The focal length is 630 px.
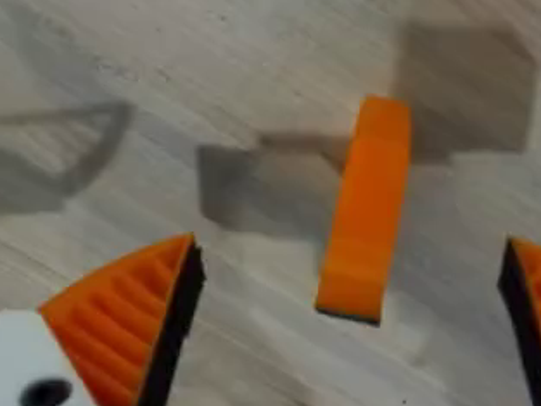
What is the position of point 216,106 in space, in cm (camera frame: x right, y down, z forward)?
(-2.1, -3.9, 26.1)

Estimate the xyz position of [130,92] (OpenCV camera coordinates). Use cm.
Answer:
(-5.6, -4.4, 26.5)

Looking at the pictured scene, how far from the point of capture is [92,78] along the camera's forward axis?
0.266 m

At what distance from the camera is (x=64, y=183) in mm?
290

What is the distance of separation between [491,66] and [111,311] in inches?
6.25

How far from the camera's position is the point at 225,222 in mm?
283

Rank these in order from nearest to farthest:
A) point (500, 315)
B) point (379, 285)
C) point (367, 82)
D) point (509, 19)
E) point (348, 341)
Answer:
point (379, 285)
point (509, 19)
point (367, 82)
point (500, 315)
point (348, 341)

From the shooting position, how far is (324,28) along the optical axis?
23.9 centimetres

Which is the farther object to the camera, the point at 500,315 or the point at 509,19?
the point at 500,315

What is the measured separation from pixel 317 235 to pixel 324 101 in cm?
6.1

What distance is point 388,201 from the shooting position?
0.190 meters

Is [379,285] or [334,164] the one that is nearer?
[379,285]

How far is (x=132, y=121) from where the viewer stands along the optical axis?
0.270 metres

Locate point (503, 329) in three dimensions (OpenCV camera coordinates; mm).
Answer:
(106, 58, 277)

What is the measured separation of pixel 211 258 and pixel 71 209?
6.6 centimetres

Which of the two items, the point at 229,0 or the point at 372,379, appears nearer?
the point at 229,0

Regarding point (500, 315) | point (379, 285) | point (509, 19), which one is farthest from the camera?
point (500, 315)

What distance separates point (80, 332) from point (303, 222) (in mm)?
123

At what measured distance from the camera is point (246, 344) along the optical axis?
12.25 inches

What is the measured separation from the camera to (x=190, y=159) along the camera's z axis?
10.75 inches

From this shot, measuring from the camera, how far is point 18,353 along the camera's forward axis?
0.163 metres

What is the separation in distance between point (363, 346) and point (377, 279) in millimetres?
127

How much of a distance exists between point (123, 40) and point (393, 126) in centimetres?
11.3
